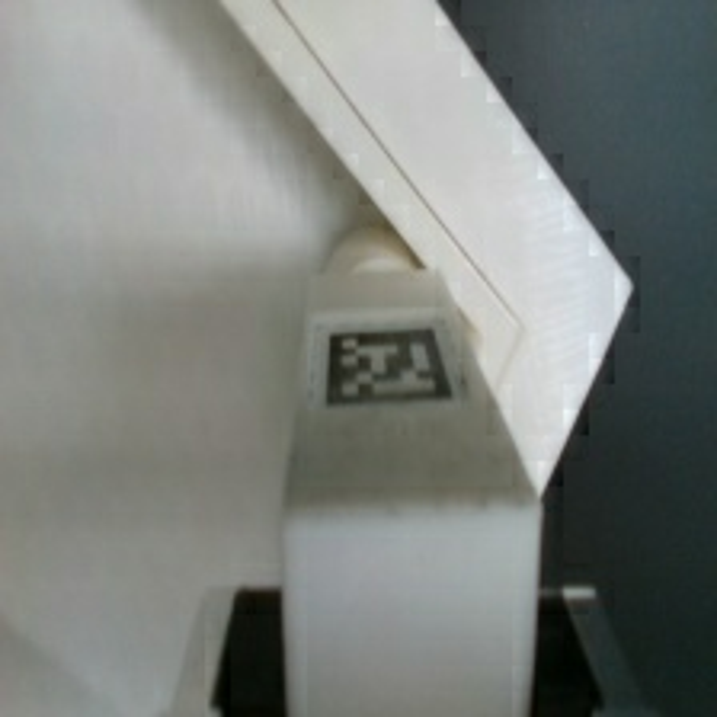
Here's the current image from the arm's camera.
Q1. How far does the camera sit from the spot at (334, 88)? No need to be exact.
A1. I'd estimate 4 in.

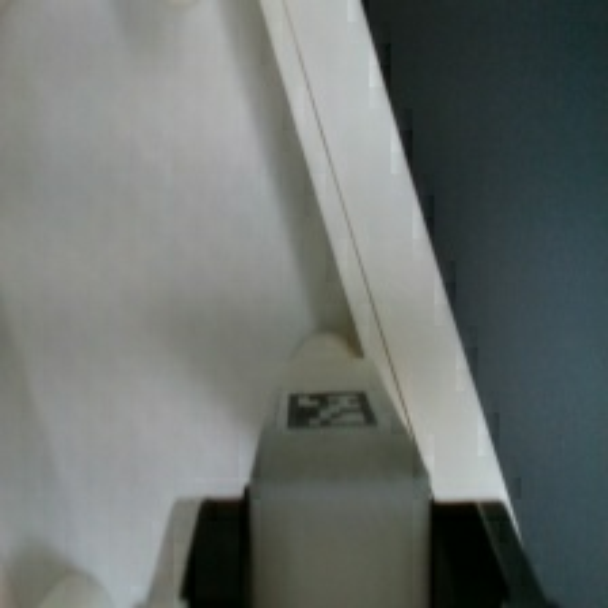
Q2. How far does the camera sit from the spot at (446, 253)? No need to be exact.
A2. I'd estimate 6 in.

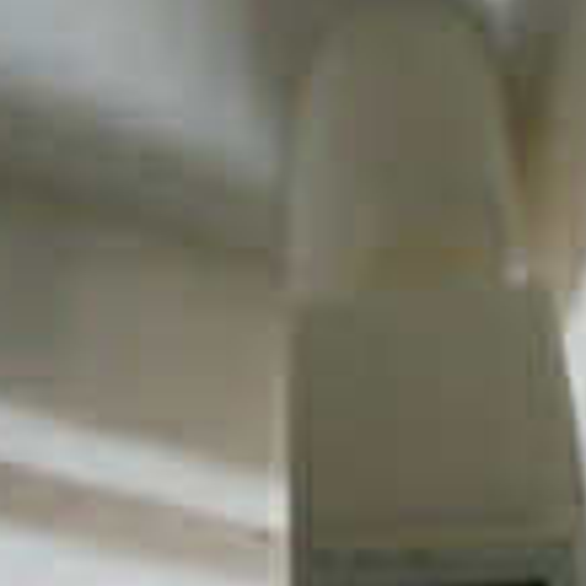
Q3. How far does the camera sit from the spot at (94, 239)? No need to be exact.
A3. I'd estimate 5 in.

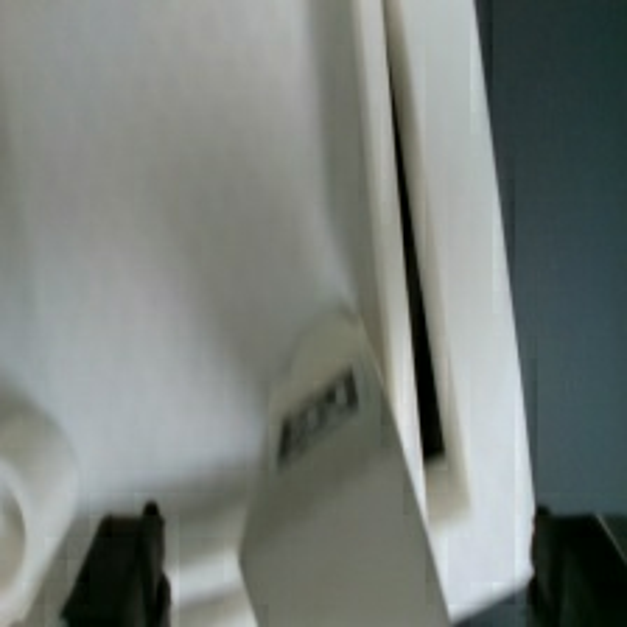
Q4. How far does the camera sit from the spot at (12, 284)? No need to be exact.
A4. I'd estimate 6 in.

